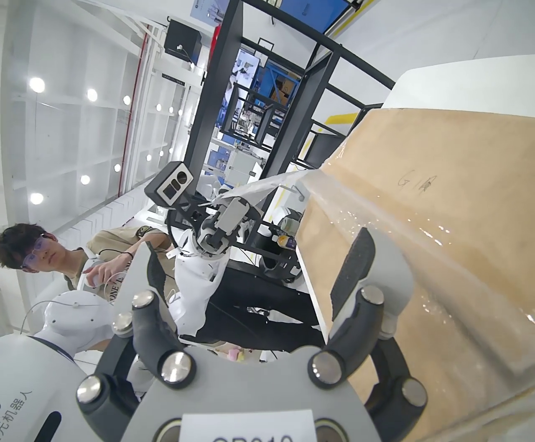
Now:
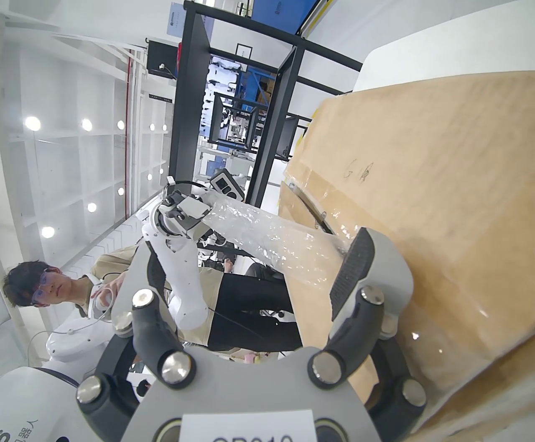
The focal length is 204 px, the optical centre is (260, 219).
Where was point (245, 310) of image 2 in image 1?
[238, 305]
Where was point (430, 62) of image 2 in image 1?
[469, 93]
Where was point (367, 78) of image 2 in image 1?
[399, 96]
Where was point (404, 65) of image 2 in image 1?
[441, 91]
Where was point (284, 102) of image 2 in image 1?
[311, 106]
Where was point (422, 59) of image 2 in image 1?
[461, 89]
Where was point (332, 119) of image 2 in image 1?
[382, 131]
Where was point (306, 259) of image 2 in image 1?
hidden
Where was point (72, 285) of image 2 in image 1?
[66, 255]
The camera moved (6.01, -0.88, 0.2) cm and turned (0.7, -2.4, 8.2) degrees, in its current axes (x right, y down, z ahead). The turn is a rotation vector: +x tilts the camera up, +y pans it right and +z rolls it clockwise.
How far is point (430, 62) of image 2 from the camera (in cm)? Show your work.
Same point in image 1: (469, 93)
Lens distortion: too large to triangulate
Depth by eye ≈ 28.2 cm
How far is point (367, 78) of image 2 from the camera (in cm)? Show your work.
Same point in image 1: (399, 96)
Lens distortion: too large to triangulate
Depth by eye ≈ 45.9 cm
